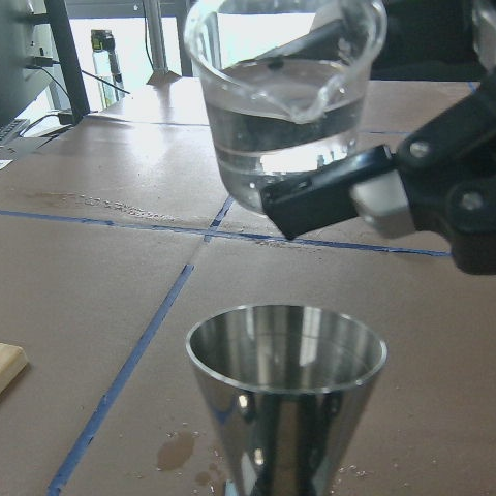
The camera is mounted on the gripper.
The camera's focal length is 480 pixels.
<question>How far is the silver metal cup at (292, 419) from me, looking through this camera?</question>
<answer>15.9 centimetres.</answer>
